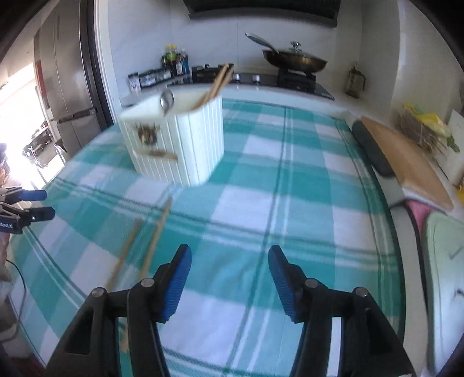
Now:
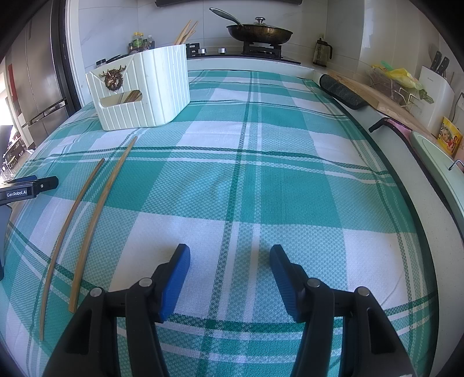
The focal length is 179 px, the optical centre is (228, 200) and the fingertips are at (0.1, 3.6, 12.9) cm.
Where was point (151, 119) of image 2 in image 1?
[186, 181]
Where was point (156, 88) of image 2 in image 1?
[191, 153]
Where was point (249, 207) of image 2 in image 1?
[266, 294]
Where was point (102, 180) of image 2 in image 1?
[143, 244]
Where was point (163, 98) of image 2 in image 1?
[198, 163]
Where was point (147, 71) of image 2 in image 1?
[183, 137]
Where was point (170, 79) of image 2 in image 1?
[205, 139]
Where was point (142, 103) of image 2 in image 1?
[177, 164]
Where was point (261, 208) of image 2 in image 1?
[274, 297]
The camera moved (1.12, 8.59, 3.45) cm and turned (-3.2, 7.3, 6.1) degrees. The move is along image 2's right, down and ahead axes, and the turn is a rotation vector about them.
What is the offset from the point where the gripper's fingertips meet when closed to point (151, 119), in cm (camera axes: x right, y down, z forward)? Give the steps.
In image 1: (186, 181)
Lens distortion: too large to triangulate
Depth ≈ 23.7 cm
Right of the camera ≈ -12.0 cm
Down from the camera ≈ -12.5 cm
From the fingertips = (right, down, depth) − fingertips = (-12.0, -12.5, 23.7) − (0.1, 3.6, 12.9) = (-12.1, -16.1, 10.8) cm
Between the fingers? no
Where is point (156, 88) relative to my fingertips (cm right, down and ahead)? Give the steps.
In image 1: (191, 153)
Lens distortion: too large to triangulate
Depth ≈ 19.9 cm
Right of the camera ≈ -10.2 cm
Down from the camera ≈ -15.8 cm
From the fingertips = (right, down, depth) − fingertips = (-10.2, -15.8, 19.9) − (0.1, 3.6, 12.9) = (-10.3, -19.4, 7.0) cm
Between the fingers? no
